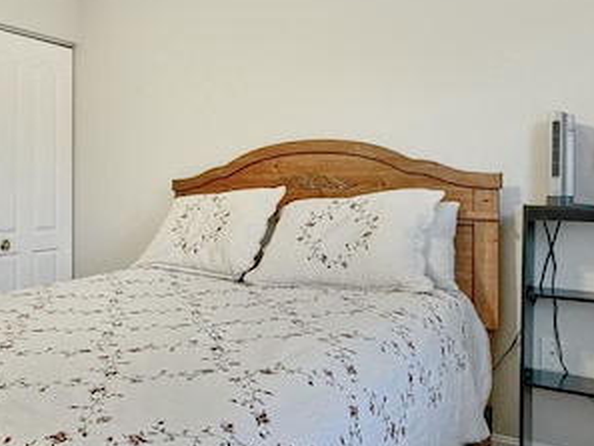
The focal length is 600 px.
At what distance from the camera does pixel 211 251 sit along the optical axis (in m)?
2.65

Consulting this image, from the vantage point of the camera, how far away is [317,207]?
104 inches

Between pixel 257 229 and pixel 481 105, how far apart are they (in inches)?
42.5

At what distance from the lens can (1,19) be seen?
10.2 feet

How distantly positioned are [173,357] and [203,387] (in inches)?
9.1

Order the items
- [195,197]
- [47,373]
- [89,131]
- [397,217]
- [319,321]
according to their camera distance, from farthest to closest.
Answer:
1. [89,131]
2. [195,197]
3. [397,217]
4. [319,321]
5. [47,373]

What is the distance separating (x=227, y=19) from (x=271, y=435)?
262 cm

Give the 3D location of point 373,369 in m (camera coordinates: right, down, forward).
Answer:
(0.17, 0.35, 1.53)

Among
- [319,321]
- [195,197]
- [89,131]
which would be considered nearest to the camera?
[319,321]

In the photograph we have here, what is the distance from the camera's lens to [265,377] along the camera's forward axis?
1296 millimetres

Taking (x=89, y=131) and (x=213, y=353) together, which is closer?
(x=213, y=353)

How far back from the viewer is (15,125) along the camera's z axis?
10.7ft

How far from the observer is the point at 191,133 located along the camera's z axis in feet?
11.0

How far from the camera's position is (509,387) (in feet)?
8.82

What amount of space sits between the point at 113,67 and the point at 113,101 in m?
0.21

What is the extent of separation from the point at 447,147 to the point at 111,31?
2164 millimetres

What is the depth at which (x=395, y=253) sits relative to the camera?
2.36m

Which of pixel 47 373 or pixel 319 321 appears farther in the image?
pixel 319 321

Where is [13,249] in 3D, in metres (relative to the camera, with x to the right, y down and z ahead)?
(-1.66, 0.16, 3.28)

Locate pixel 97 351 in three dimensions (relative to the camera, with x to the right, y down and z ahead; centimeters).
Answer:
(-50, 32, 143)

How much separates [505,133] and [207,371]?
1.83 meters

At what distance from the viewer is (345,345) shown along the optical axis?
5.22ft

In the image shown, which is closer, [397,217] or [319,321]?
[319,321]
